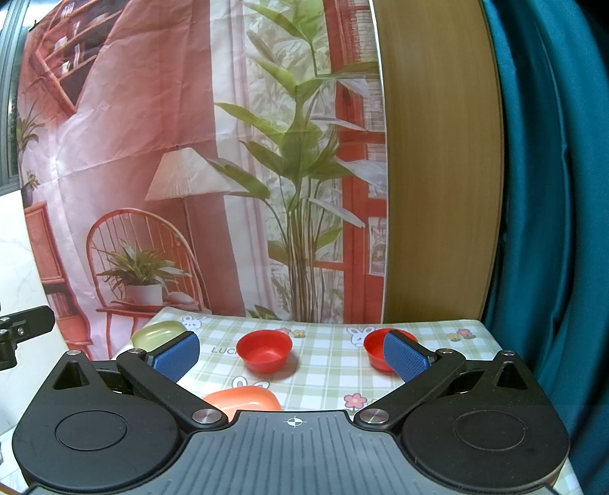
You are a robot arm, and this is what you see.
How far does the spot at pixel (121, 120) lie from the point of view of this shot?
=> 58.4 cm
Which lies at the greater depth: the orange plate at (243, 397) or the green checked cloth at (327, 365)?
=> the green checked cloth
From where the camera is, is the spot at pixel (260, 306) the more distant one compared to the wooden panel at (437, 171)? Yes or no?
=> yes
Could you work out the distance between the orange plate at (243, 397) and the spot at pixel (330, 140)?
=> 55.0 cm
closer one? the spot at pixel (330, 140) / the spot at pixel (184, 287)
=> the spot at pixel (330, 140)
